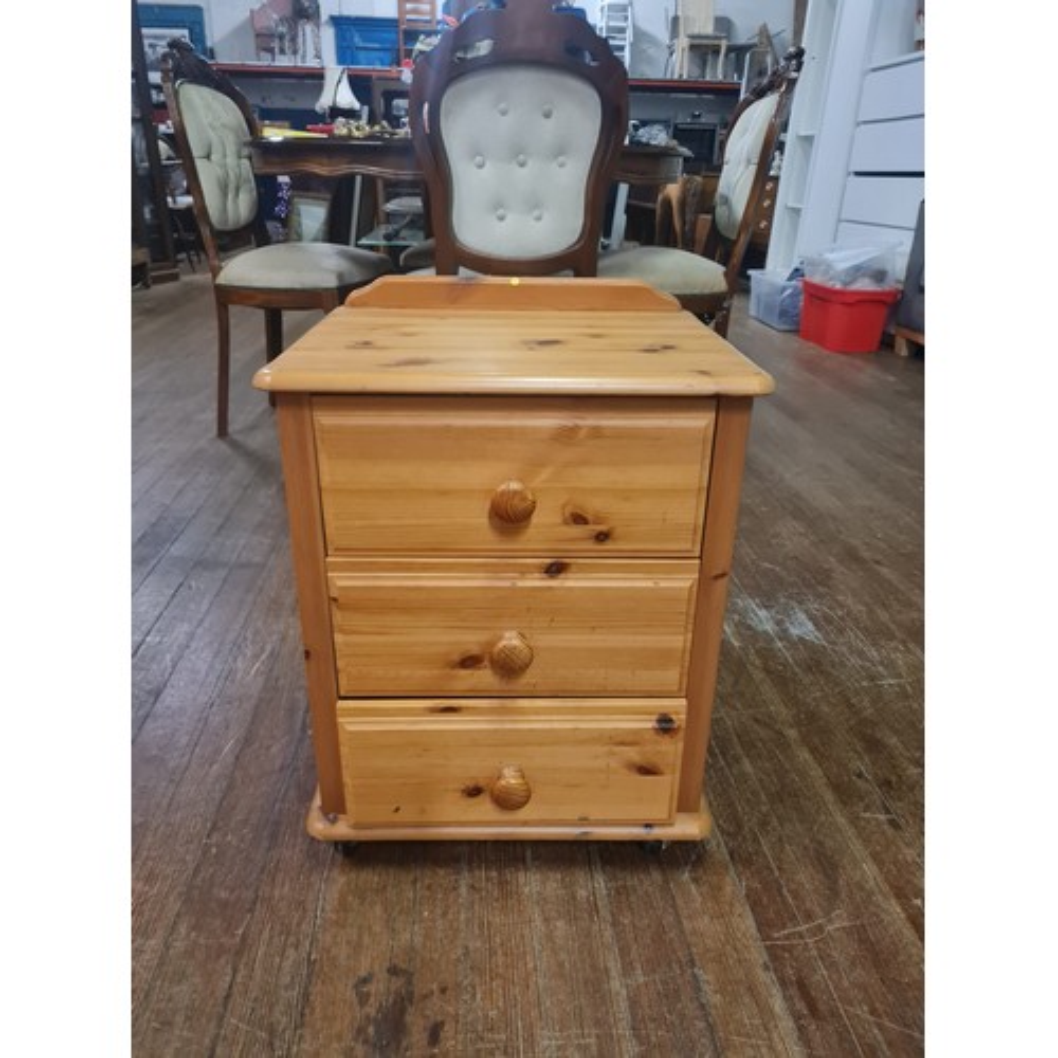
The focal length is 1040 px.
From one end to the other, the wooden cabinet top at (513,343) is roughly 49.5 cm.
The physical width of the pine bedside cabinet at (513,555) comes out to 42.6 cm.
